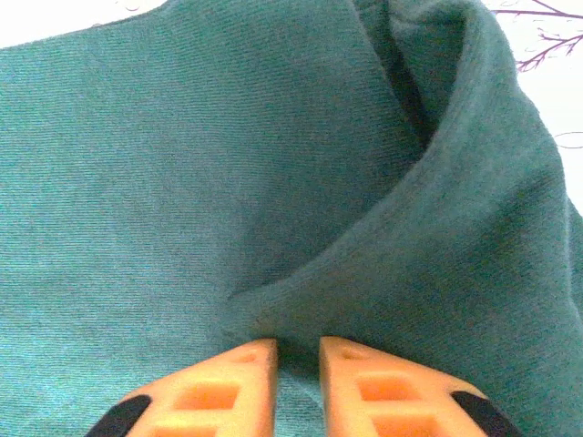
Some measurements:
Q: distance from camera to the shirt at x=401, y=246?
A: about 0.087 m
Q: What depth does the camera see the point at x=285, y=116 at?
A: about 0.094 m
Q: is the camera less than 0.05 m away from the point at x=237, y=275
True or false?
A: false
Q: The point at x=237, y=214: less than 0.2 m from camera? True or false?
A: true
